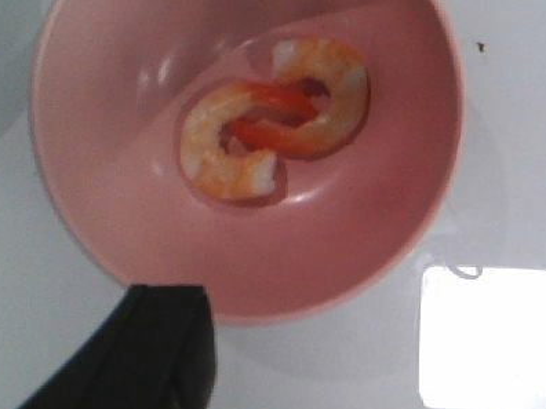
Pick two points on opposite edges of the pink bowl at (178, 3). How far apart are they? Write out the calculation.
True size: about 13.7 cm
Edge pixels: (44, 22), (449, 176)
Apparent size = sqrt((449 - 44)^2 + (176 - 22)^2) = 433 px
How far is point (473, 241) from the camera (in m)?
0.279
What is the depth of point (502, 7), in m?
0.276
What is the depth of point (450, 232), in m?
0.279
